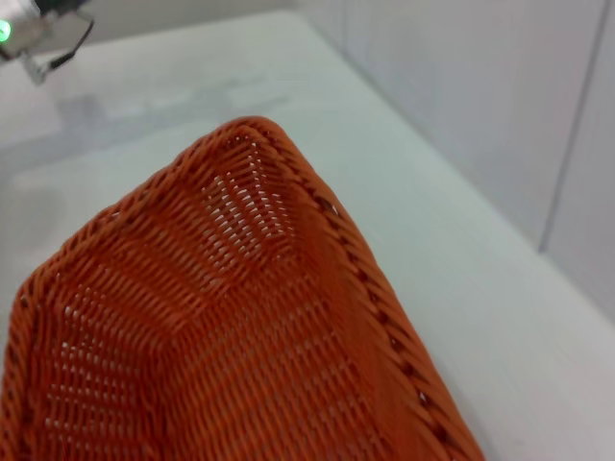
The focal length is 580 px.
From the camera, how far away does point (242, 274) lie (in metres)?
0.434

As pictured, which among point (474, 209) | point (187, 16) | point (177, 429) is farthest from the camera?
point (187, 16)

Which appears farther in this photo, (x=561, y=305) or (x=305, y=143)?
(x=305, y=143)

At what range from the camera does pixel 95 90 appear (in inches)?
27.25

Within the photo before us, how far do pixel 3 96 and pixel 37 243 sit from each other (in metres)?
0.289

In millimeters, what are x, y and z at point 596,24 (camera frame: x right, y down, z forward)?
(158, -117, 330)

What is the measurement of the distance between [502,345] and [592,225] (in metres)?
0.100

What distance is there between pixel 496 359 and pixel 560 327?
56 mm

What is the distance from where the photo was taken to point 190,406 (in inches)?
14.65

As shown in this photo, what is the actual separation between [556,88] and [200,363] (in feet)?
0.970

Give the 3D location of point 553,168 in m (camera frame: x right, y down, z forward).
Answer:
(0.166, -0.044, 0.405)

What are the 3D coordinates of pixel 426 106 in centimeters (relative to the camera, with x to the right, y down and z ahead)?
(10.7, -12.0, 55.8)

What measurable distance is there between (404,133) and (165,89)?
11.42 inches

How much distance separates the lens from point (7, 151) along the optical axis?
0.604 m

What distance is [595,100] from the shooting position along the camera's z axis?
13.69 inches

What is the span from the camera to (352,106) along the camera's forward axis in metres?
0.634

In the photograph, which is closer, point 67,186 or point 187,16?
point 67,186

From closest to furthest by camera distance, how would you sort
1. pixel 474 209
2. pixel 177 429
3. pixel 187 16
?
pixel 177 429 < pixel 474 209 < pixel 187 16

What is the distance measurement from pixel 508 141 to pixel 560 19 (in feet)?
0.358

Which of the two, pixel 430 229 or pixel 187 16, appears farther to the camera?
pixel 187 16

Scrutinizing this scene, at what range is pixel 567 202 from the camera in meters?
0.405

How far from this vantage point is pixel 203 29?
0.806 m

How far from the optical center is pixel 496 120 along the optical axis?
0.452m
